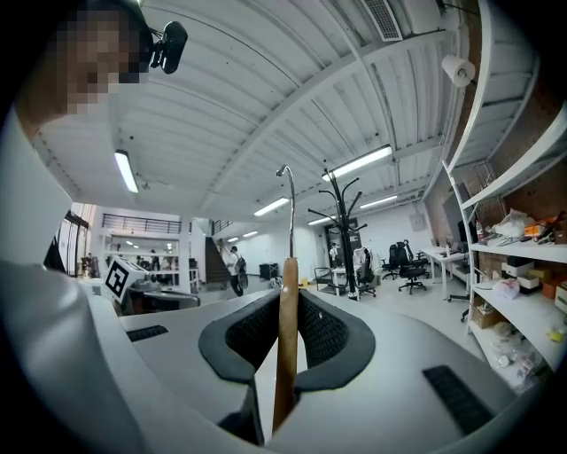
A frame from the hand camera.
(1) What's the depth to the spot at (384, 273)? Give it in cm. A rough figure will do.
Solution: 405
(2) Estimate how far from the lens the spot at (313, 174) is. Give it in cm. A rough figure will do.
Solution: 279
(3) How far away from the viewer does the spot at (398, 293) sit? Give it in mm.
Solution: 2395
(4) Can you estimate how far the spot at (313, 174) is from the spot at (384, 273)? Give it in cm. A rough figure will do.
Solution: 426
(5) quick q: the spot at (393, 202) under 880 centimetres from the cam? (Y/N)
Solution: Y
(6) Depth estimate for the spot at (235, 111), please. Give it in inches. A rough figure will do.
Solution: 49
